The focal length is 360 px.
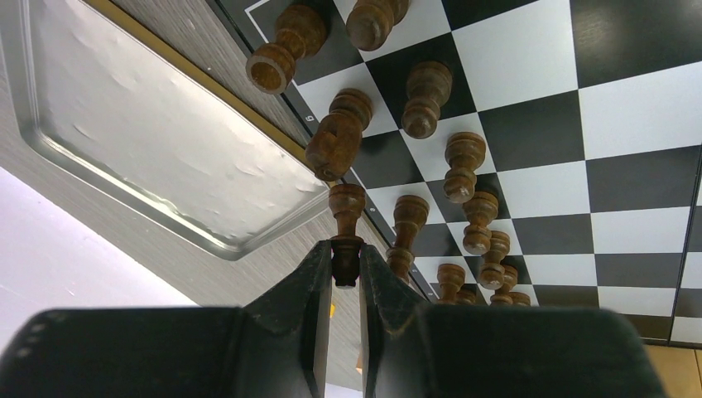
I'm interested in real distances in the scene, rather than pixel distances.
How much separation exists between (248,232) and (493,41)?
0.781 ft

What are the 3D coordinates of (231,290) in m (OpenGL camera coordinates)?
(-0.145, -0.110, -0.434)

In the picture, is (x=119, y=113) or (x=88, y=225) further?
(x=88, y=225)

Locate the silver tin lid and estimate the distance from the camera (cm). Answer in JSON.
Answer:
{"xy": [149, 142], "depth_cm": 23.2}

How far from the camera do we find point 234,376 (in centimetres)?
3.5

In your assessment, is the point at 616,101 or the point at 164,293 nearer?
the point at 616,101

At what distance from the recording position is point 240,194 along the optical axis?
251 millimetres

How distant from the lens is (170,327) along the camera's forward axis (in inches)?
1.28

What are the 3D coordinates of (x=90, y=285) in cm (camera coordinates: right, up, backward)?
(-31.8, -10.4, -43.3)

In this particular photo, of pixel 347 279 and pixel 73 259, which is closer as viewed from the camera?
pixel 347 279

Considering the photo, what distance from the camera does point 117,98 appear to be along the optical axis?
0.207 meters

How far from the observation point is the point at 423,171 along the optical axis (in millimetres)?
162

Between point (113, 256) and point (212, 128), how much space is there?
1.153 feet

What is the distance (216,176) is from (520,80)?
0.637ft

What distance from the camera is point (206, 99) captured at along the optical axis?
18.7 centimetres

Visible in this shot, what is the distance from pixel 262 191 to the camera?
24.0cm

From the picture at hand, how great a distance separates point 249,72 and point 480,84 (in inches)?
2.99

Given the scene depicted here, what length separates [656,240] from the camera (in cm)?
15.3
